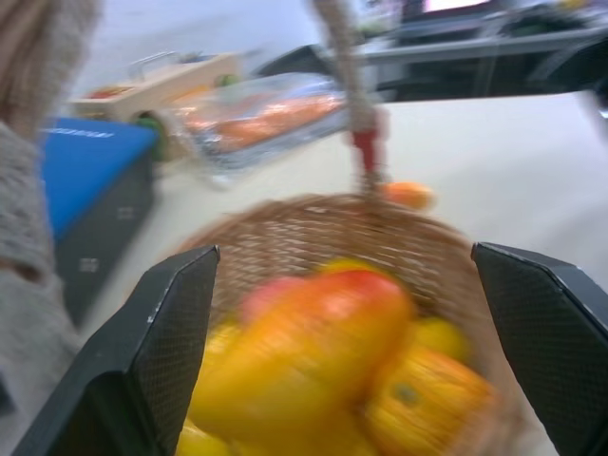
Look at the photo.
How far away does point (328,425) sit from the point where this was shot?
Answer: 165 mm
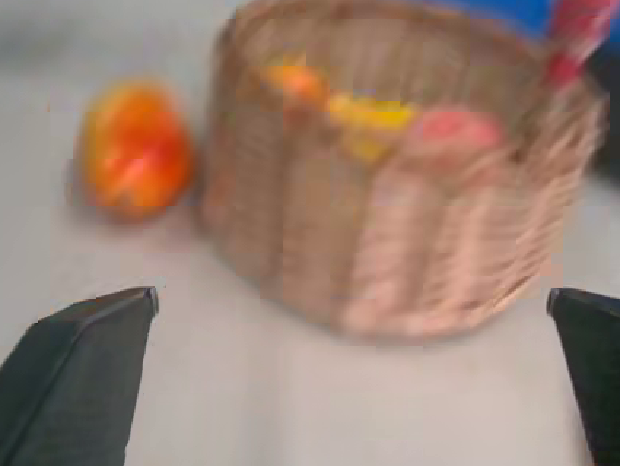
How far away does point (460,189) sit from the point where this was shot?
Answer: 228 mm
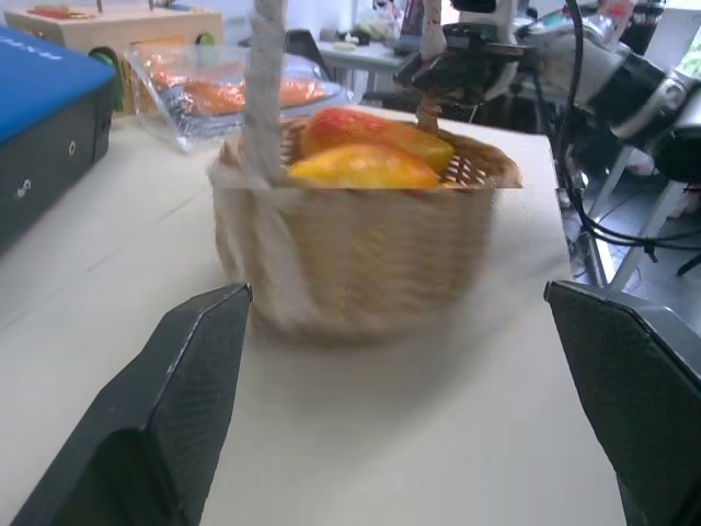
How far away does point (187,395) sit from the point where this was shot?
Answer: 65 mm
